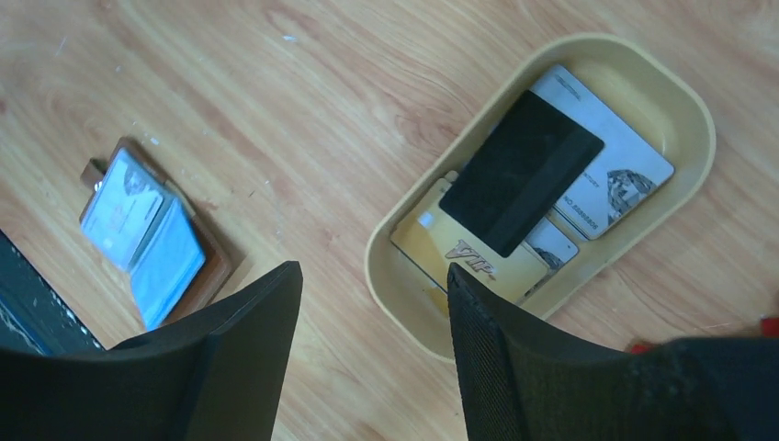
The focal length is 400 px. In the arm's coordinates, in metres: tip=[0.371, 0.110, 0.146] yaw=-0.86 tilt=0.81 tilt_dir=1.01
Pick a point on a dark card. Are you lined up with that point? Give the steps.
Dark card: pixel (539, 149)
Where the gripper would land if lowered vertically: (427, 232)
Gap right in the picture ≈ 0.065 m
Gap up in the picture ≈ 0.051 m
Picture right, in the arm's axes = (cos(yaw), sin(yaw)) = (cos(-0.86), sin(-0.86)) = (0.652, -0.758)
Picture up, in the arm's axes = (-sin(yaw), cos(yaw)) = (0.758, 0.652)
Move = gap right · picture right + gap up · picture up = 0.065 · (0.652, -0.758) + 0.051 · (0.758, 0.652) = (0.081, -0.016) m
Target = tip + move = (0.371, 0.110) + (0.081, -0.016) = (0.452, 0.094) m
Length of the move = √(0.081² + (-0.016)²) = 0.083 m
Lined up (within 0.02 m)? 0.083 ≥ 0.02, so no
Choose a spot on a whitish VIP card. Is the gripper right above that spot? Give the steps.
Whitish VIP card: pixel (628, 170)
Where the gripper would land if lowered vertically: (427, 232)
Gap right in the picture ≈ 0.111 m
Gap up in the picture ≈ 0.039 m
Picture right, in the arm's axes = (cos(yaw), sin(yaw)) = (cos(-0.86), sin(-0.86)) = (0.652, -0.758)
Picture up, in the arm's axes = (-sin(yaw), cos(yaw)) = (0.758, 0.652)
Move = gap right · picture right + gap up · picture up = 0.111 · (0.652, -0.758) + 0.039 · (0.758, 0.652) = (0.102, -0.059) m
Target = tip + move = (0.371, 0.110) + (0.102, -0.059) = (0.473, 0.051) m
Length of the move = √(0.102² + (-0.059)²) = 0.118 m
Lined up (within 0.02 m)? 0.118 ≥ 0.02, so no
